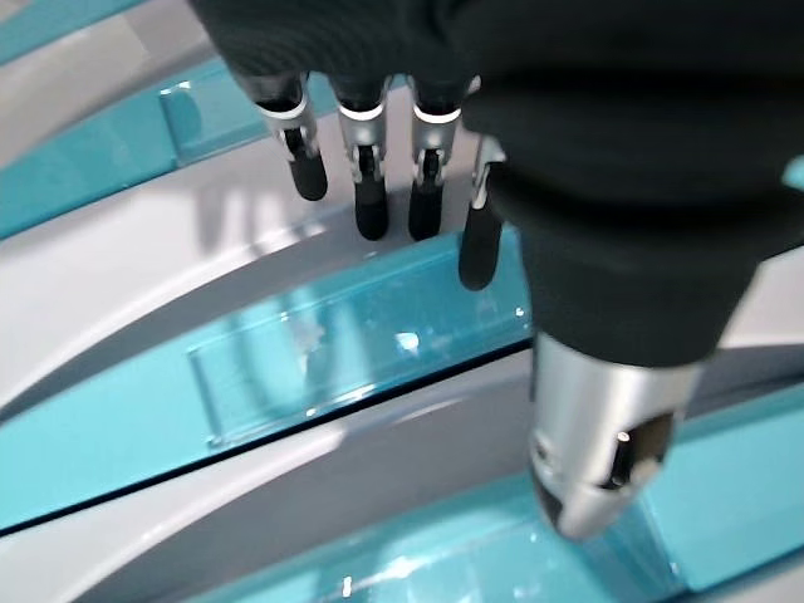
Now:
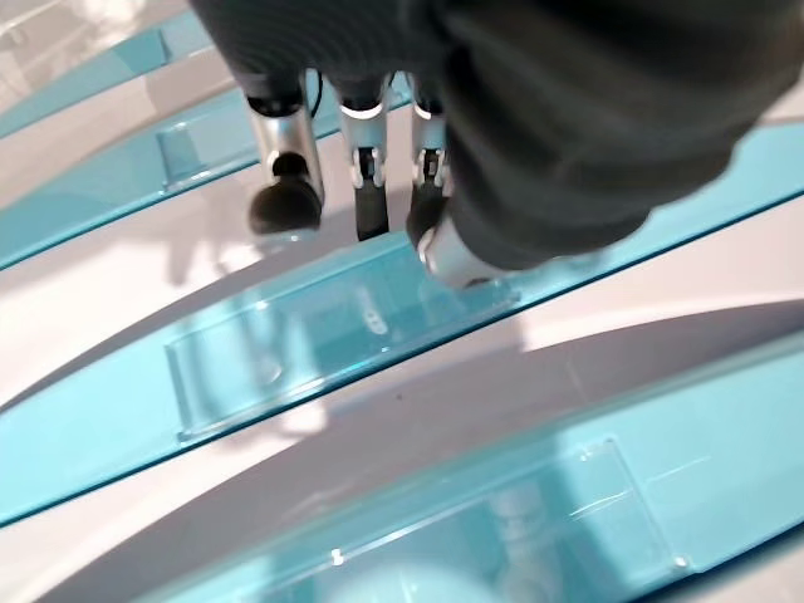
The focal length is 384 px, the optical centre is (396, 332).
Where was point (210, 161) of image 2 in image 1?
[221, 130]
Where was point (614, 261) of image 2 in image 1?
hidden
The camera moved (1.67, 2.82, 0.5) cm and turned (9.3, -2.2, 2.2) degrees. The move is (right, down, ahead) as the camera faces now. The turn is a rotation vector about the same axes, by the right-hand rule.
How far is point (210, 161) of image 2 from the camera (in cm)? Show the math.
In image 1: (221, 130)
Lens distortion: small
Corrected for the turn = (221, 130) rotated by (-9.3, 2.2, -2.2) degrees = (243, 212)
Shift in y = 212 - 161 = 51 px
Pixels from centre = 212 - 332 = -120 px
Depth = (focal length · move down - pixels from centre · move ahead) / shift = (384 · 2.82 - (-120) · 0.5) / 51 = (1082.88 - (-60)) / 51 = 1142.88 / 51 = 22.4 cm
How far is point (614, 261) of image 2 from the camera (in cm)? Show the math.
In image 1: hidden, so can't triangulate
Depth ≈ 14.0 cm
